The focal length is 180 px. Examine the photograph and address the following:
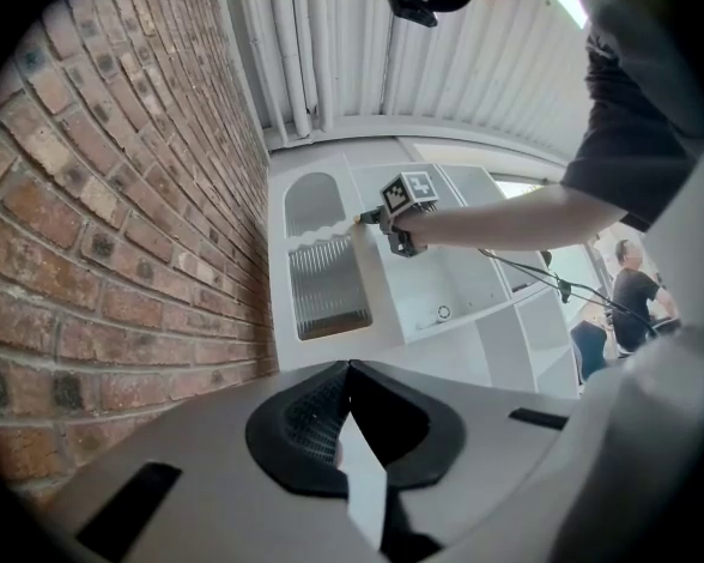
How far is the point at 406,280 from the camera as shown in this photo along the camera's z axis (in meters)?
0.721

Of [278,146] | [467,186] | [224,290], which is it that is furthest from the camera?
[278,146]

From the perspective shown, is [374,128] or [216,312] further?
[374,128]

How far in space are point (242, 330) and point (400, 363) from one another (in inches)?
21.41

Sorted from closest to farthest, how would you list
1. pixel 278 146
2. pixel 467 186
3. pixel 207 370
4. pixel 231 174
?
pixel 207 370, pixel 231 174, pixel 467 186, pixel 278 146

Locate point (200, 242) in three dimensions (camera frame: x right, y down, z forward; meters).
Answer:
(-0.355, -0.090, 0.344)

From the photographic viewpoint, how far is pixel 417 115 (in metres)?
1.221

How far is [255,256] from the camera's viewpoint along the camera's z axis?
2.199ft

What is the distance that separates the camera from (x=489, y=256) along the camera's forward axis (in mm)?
515

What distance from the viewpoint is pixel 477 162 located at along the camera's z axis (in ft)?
4.989

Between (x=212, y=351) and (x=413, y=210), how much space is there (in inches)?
20.00

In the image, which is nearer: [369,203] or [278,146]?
[369,203]

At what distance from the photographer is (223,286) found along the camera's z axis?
41.8 centimetres

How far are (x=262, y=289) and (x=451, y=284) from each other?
0.797m

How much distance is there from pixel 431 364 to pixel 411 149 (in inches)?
59.11

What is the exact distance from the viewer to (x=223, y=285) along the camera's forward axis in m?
0.419

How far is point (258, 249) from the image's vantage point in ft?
2.331

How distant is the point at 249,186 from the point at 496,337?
118.8 cm

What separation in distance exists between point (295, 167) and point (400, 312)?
1158mm

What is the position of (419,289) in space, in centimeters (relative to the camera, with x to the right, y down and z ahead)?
(27.6, 3.2, 71.3)

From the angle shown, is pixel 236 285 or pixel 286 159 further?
pixel 286 159

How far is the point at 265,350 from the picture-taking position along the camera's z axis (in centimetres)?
58.7

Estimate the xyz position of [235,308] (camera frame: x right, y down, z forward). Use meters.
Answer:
(-0.333, 0.079, 0.461)
